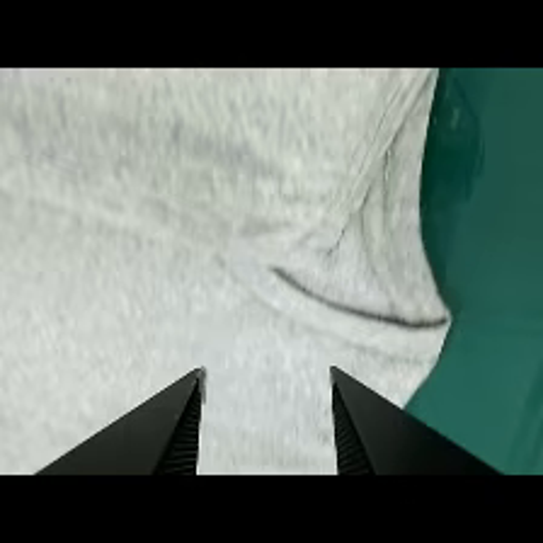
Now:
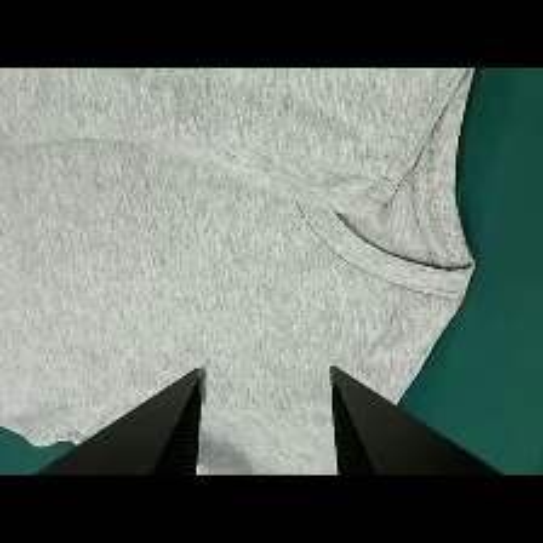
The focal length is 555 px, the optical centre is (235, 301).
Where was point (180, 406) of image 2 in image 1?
on the gripper
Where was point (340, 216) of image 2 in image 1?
[274, 266]
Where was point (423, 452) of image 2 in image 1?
on the gripper
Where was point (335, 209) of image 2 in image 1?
[267, 258]
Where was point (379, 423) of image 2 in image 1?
on the gripper
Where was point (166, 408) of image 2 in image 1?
on the gripper
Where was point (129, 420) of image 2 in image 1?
on the gripper
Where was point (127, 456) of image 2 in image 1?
on the gripper
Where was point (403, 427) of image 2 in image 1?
on the gripper
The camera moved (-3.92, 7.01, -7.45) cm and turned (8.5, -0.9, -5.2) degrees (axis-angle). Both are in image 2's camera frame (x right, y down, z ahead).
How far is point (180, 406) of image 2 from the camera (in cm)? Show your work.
Match in image 1: it moves with the camera, so can't triangulate
Estimated depth ≈ 13.7 cm
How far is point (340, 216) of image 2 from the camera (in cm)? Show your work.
Match in image 1: (274, 266)
Lens distortion: small
Corrected for the turn = (274, 266) rotated by (-8.5, 0.9, 5.2) degrees = (282, 352)
Parallax in y = 352 - 216 = 136 px
Pixels from centre = 352 - 301 = 51 px
Depth = (focal length * move down - pixels from centre * move ahead) / parallax = (555 * 7.01 - 51 * (-7.45)) / 136 = (3890.55 - (-379.95)) / 136 = 4270.5 / 136 = 31.4 cm
